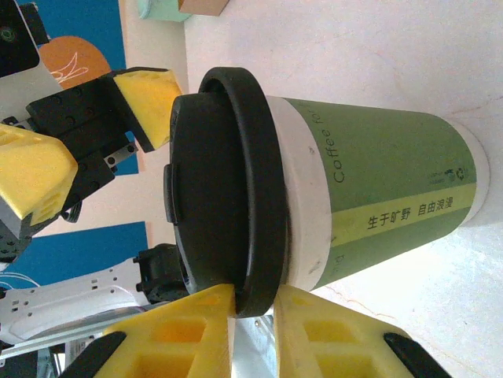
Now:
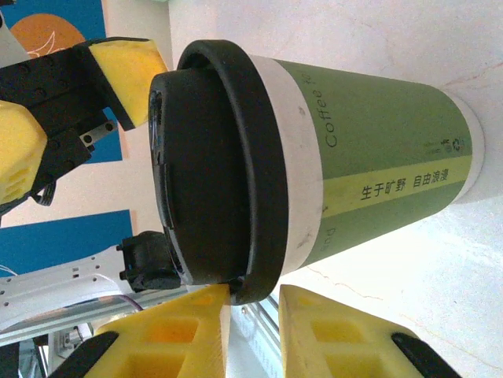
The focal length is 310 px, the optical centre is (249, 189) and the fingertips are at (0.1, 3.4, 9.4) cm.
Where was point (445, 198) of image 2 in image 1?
[450, 224]
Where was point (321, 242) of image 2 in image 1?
[330, 269]
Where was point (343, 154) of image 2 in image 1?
[350, 188]
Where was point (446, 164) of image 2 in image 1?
[451, 193]
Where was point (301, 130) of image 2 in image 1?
[310, 168]
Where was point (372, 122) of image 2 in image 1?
[378, 157]
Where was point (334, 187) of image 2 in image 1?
[342, 218]
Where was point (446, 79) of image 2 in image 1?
[451, 108]
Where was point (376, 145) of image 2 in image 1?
[381, 179]
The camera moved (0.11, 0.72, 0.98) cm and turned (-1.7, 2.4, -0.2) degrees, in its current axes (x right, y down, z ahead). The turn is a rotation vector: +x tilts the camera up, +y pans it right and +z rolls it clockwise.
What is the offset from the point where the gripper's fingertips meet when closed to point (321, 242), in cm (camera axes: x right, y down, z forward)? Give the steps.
Match in image 1: (330, 269)
Lens distortion: small
With the camera's turn undone = (330, 269) rotated by (1.7, -2.4, 0.2) degrees = (315, 259)
Parallax in y = 259 - 242 = 17 px
Pixels from centre = 259 - 189 = 70 px
Depth = (focal length * move down - pixels from centre * move ahead) / parallax = (310 * 0.72 - 70 * 0.98) / 17 = (223.2 - 68.6) / 17 = 154.6 / 17 = 9.1 cm
Right of the camera = (x - centre x) * depth / focal length = (321 - 249) * 9.1 / 310 = 2.1 cm
Down from the camera = (y - centre y) * depth / focal length = (242 - 189) * 9.1 / 310 = 1.6 cm
Offset = (right, down, depth) - fingertips = (2.1, 1.6, 9.1) - (0.1, 3.4, 9.4) = (2.0, -1.8, -0.3) cm
Between the fingers? maybe
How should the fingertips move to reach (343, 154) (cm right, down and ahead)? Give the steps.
Match in image 1: (350, 188)
Lens distortion: small
With the camera's turn undone = (350, 188) rotated by (1.7, -2.4, 0.2) degrees = (336, 179)
Parallax in y = 179 - 154 = 25 px
Pixels from centre = 179 - 189 = -10 px
Depth = (focal length * move down - pixels from centre * move ahead) / parallax = (310 * 0.72 - (-10) * 0.98) / 25 = (223.2 - (-9.8)) / 25 = 233 / 25 = 9.3 cm
Right of the camera = (x - centre x) * depth / focal length = (343 - 249) * 9.3 / 310 = 2.8 cm
Down from the camera = (y - centre y) * depth / focal length = (154 - 189) * 9.3 / 310 = -1.1 cm
Offset = (right, down, depth) - fingertips = (2.8, -1.1, 9.3) - (0.1, 3.4, 9.4) = (2.7, -4.5, -0.1) cm
Between the fingers? no
